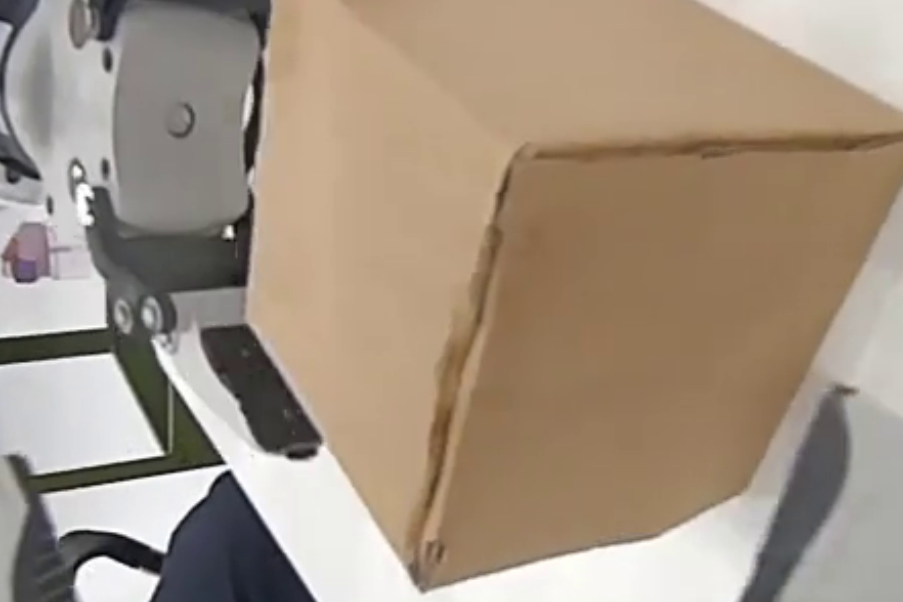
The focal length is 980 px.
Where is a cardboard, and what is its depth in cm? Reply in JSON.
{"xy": [564, 236], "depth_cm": 12.9}
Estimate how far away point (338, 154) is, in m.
0.159
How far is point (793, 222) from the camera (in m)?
0.147
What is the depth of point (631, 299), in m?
0.142
